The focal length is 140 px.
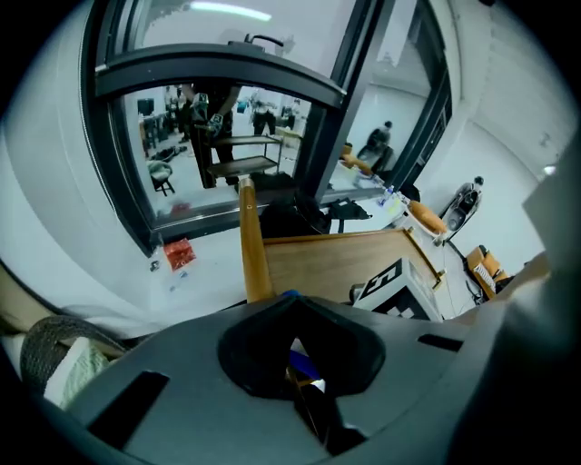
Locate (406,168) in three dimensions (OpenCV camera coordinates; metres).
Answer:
(1.536, -0.855, 1.468)

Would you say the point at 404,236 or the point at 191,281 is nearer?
the point at 191,281

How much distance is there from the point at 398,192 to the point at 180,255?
8.436 ft

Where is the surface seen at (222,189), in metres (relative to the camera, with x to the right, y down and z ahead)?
(-0.492, -0.290, 0.872)

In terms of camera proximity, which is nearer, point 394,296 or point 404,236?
point 394,296

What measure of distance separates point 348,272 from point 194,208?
806mm

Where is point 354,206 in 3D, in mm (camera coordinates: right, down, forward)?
(475, -190, 1011)

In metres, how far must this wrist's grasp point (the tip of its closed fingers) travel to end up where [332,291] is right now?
0.213

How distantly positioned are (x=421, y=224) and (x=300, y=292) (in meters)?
1.828

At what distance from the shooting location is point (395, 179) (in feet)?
5.312

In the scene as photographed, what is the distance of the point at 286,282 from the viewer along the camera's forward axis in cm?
27.7

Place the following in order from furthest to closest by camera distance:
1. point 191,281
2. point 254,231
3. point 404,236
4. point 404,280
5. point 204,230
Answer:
point 204,230 → point 404,236 → point 191,281 → point 254,231 → point 404,280

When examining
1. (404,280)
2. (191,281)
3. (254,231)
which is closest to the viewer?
(404,280)

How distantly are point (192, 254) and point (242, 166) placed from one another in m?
0.909

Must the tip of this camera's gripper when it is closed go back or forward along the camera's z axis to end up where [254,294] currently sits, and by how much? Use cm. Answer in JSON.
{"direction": "forward", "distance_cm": 2.3}

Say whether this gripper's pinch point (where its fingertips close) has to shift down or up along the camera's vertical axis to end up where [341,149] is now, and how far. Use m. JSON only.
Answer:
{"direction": "up", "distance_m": 0.467}

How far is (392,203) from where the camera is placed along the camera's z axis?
4.164ft

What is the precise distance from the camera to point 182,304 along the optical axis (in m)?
0.377

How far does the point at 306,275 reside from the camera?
299mm

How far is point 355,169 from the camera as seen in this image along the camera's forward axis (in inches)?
58.17

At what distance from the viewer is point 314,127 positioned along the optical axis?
0.630 meters

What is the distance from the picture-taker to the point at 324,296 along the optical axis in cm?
27.7

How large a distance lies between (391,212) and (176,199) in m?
1.928

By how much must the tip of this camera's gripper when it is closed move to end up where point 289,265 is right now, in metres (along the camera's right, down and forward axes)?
(-0.018, 0.025, 0.195)

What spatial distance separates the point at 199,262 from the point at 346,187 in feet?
4.410

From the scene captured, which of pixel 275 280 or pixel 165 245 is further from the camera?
pixel 165 245

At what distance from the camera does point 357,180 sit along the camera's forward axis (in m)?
1.524
